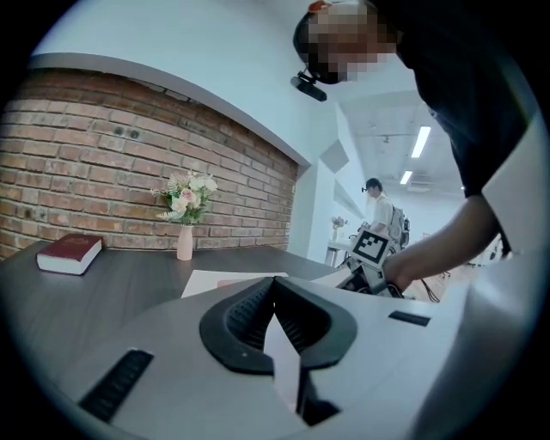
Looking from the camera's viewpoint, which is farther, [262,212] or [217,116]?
[262,212]

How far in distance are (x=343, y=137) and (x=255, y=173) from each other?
0.85 metres

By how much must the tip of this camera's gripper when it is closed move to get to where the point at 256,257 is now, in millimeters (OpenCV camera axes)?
(-96, 137, 491)

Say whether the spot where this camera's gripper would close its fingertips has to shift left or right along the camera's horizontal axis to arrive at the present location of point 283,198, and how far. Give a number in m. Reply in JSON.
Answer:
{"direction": "right", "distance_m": 0.056}

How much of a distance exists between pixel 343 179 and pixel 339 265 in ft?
6.84

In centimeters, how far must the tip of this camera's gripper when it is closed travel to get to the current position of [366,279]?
17.6

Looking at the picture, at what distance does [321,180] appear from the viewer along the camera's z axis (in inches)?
40.19

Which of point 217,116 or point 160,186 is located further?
point 217,116

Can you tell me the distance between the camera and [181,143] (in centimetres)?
44.3

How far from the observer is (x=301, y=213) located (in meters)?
1.03

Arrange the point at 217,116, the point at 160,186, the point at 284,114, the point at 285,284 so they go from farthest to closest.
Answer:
the point at 284,114, the point at 217,116, the point at 160,186, the point at 285,284

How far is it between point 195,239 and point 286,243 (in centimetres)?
71.5

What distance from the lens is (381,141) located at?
88.86 inches

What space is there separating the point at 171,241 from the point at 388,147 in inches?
166.93

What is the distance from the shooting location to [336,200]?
201.5 cm

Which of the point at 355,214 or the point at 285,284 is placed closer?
the point at 285,284

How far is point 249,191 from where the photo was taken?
0.75 metres

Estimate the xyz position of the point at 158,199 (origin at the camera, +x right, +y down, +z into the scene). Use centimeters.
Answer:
(-46.3, -7.1, 41.1)

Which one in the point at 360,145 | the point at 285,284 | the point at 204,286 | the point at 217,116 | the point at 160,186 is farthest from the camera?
the point at 360,145

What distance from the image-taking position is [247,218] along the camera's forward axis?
751mm

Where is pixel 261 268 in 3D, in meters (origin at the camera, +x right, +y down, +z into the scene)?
(-0.051, 0.199, 0.484)

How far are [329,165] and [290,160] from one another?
39.2 centimetres

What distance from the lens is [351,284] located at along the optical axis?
0.647ft

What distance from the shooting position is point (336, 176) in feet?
4.57

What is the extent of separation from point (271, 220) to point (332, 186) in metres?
0.73

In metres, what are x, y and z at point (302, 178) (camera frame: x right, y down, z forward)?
(0.234, -0.330, 1.040)

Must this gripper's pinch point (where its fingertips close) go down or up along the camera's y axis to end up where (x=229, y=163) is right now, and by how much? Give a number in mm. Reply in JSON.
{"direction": "up", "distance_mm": 338}
